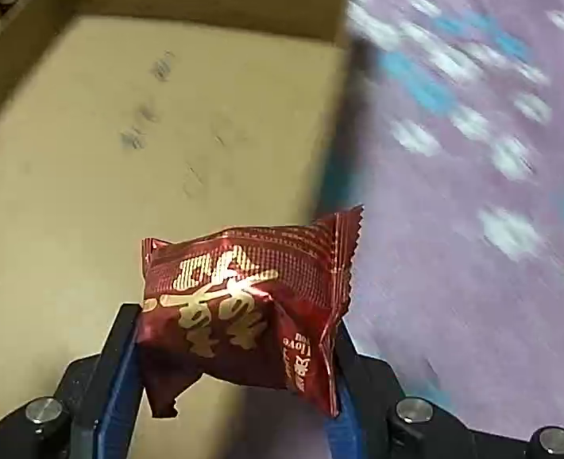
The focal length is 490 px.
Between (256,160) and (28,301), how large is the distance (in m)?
0.123

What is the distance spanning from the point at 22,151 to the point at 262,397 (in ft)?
0.586

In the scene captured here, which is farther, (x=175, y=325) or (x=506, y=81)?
(x=506, y=81)

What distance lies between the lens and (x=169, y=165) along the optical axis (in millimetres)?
226

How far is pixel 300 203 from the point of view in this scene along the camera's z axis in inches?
7.03

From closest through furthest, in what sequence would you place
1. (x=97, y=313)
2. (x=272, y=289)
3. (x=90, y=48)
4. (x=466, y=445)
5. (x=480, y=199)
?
(x=466, y=445) → (x=272, y=289) → (x=97, y=313) → (x=480, y=199) → (x=90, y=48)

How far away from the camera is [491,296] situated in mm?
189

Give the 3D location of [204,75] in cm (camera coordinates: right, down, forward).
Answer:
(-4.1, -8.3, 25.5)

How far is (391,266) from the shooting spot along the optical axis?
199 mm

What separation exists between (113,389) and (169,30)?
0.249 meters

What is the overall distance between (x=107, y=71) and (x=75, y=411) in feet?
0.759

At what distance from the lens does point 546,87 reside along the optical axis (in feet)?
0.781

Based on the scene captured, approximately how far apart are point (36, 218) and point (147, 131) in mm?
71

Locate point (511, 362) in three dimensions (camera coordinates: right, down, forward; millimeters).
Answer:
(92, 53, 174)

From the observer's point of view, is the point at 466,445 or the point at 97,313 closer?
the point at 466,445

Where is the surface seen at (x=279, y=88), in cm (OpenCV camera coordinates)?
(-0.1, -7.3, 24.9)

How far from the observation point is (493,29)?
26.9 centimetres

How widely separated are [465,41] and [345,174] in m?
0.124

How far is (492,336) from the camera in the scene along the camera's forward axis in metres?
0.181

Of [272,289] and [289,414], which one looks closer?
[272,289]

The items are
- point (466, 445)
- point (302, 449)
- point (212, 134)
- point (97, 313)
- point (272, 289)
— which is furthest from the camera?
point (212, 134)

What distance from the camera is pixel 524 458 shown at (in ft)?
0.237

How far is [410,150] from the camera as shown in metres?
0.227
